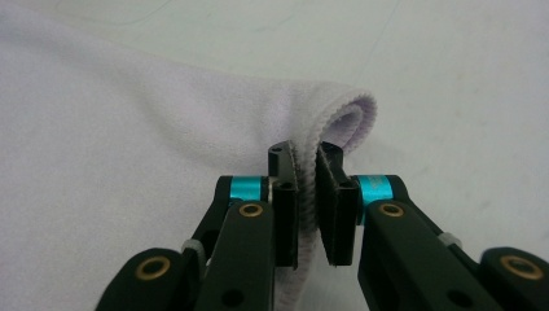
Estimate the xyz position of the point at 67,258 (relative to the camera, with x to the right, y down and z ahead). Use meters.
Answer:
(-0.097, 0.049, 0.131)

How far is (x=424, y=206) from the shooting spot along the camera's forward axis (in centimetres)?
12.2

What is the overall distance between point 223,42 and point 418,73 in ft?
0.462

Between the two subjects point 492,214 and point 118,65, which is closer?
point 492,214

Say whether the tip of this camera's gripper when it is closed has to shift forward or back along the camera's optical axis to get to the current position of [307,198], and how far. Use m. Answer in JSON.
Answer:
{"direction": "back", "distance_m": 0.020}

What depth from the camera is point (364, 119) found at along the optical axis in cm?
13.1

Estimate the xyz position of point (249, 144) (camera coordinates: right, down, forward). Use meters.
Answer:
(-0.012, -0.005, 0.135)

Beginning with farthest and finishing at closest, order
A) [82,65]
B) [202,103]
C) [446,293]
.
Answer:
[82,65] → [202,103] → [446,293]

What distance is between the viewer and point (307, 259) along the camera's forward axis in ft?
0.302

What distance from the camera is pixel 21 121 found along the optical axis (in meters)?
0.197

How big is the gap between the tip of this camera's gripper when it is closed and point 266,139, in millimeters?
26

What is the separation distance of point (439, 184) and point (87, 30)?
1.029 feet

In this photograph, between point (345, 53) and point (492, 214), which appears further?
point (345, 53)

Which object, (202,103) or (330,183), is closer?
(330,183)

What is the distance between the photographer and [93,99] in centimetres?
19.3

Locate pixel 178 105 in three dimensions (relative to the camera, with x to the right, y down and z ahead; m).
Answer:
(-0.055, -0.028, 0.160)

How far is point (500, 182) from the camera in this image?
0.405ft

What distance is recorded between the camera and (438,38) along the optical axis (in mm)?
186

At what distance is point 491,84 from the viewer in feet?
0.512

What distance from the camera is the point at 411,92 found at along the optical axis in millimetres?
161

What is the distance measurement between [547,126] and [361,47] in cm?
10.9

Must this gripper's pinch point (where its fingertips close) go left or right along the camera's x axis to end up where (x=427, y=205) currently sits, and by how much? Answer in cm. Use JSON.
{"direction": "right", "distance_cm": 5.8}

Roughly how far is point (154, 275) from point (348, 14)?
224 millimetres

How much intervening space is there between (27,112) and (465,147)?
28.0 cm

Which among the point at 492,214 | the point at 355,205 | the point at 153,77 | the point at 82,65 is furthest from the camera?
the point at 82,65

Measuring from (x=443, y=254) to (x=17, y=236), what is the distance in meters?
0.186

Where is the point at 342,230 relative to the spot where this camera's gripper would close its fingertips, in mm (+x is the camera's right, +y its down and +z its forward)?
(10, 14, -35)
